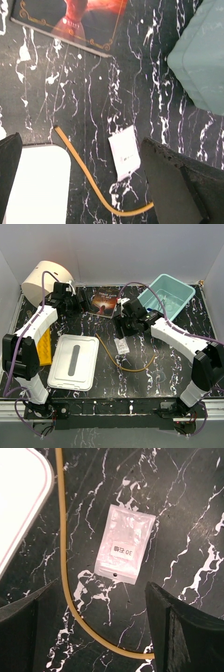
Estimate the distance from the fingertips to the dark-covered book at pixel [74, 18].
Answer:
It measures 187 millimeters.
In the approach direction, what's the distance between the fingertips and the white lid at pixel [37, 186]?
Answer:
Around 22 millimeters to go.
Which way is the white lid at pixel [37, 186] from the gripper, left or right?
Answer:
Looks like left.
